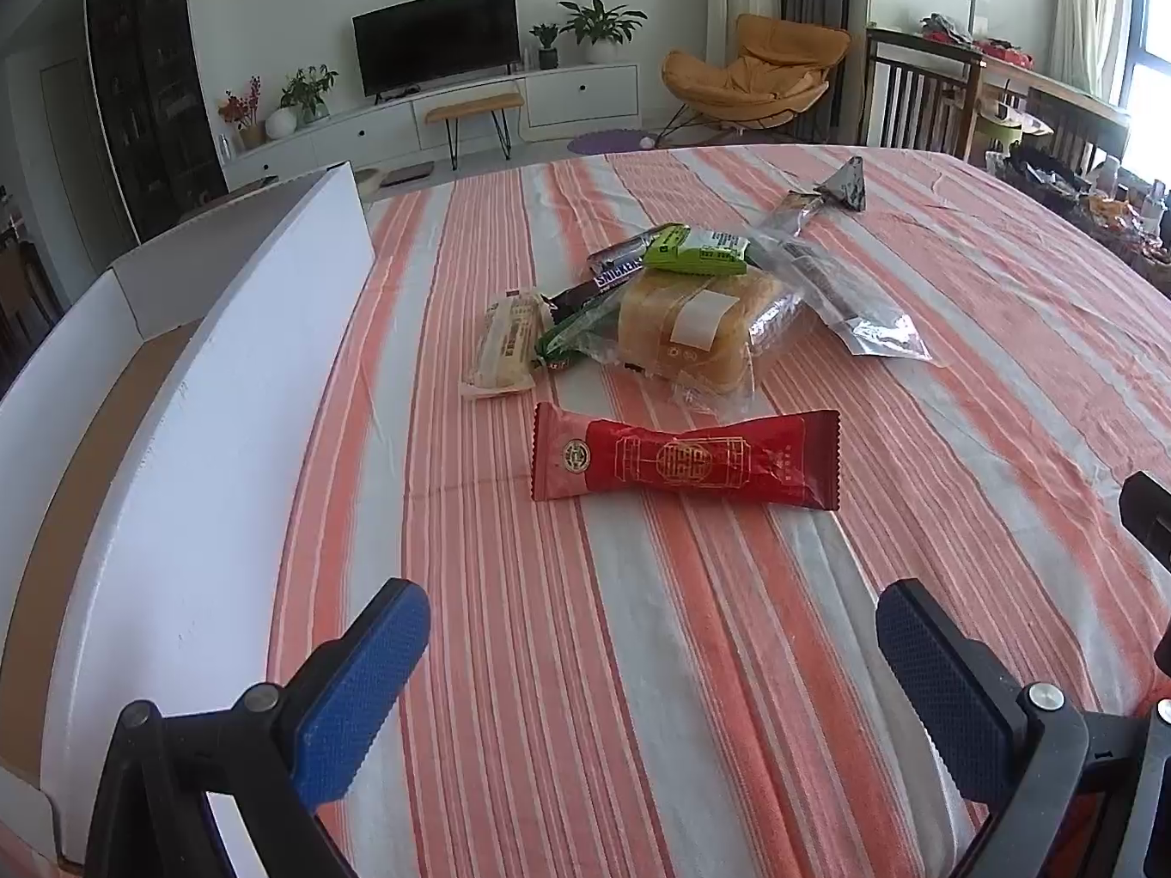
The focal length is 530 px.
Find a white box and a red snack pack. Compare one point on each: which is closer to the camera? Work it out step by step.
White box: at (214, 442), depth ≈ 16.3 cm
Red snack pack: at (686, 460), depth ≈ 21.3 cm
Depths: 16.3 < 21.3
Closer: white box
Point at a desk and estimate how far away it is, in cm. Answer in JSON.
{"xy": [1030, 321], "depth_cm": 33.3}
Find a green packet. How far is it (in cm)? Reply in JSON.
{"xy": [701, 250], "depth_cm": 26.6}
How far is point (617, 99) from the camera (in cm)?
240.4
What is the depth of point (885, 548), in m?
0.206
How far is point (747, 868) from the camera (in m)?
0.121
